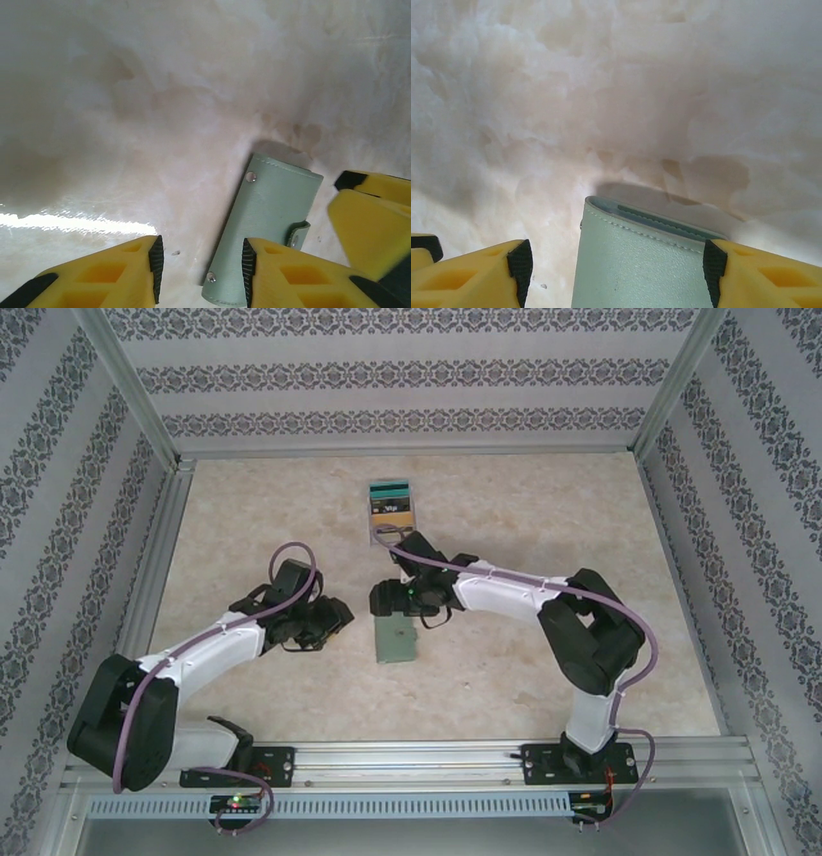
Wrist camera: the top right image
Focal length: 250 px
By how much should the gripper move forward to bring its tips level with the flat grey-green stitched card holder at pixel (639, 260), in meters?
0.015 meters
